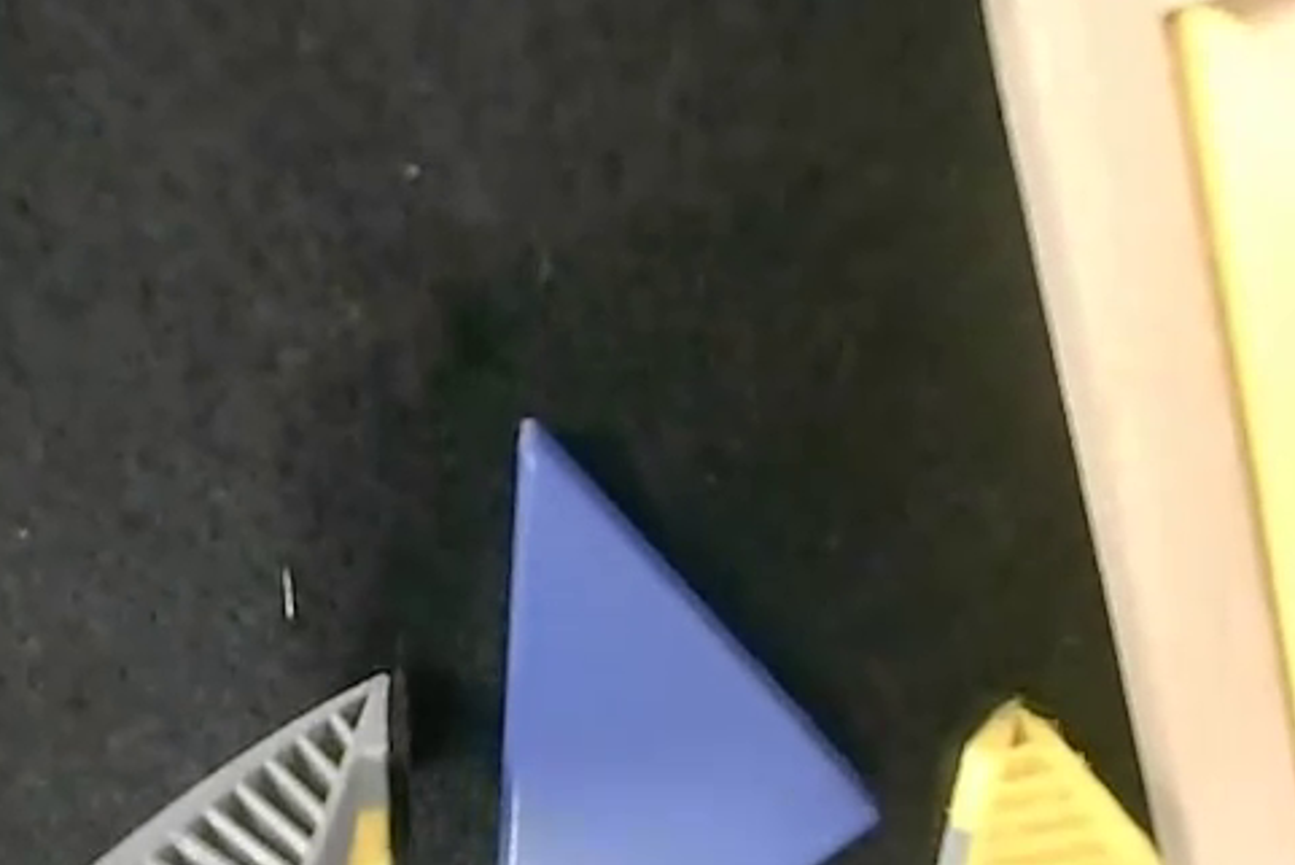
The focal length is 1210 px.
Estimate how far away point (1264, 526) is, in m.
0.108
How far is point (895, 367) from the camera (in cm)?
11.2
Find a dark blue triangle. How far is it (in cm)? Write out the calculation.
Location: (634, 763)
Endpoints: (502, 755), (855, 773)
Apparent span = sqrt((855 - 502)^2 + (773 - 755)^2) = 353 px
Real span ≈ 3.5 cm
Depth = focal length * real span / apparent span = 1210 * 3.5 / 353 = 12.0 cm
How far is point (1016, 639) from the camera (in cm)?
11.6
